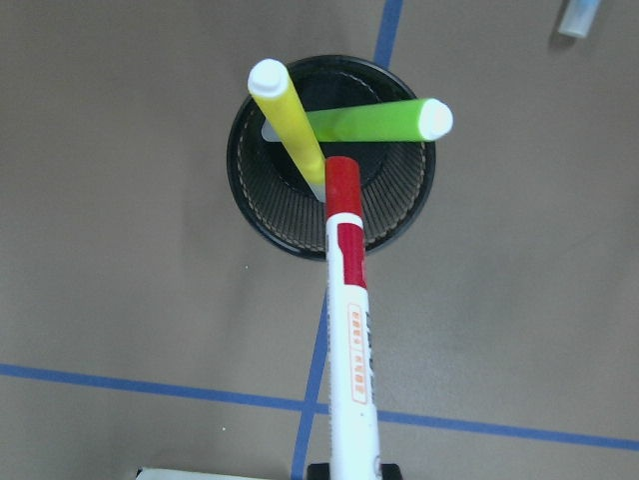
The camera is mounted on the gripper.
Point to a lime green pen. -> x=375, y=122
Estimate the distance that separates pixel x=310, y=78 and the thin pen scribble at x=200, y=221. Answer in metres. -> I can't find the thin pen scribble in this picture.
At which pixel can you see a yellow pen, and how far away, in metres? -> x=290, y=126, 0.193 metres
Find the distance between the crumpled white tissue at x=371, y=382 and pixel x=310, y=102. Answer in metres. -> I'd need a view that shows the crumpled white tissue, and this one doesn't.
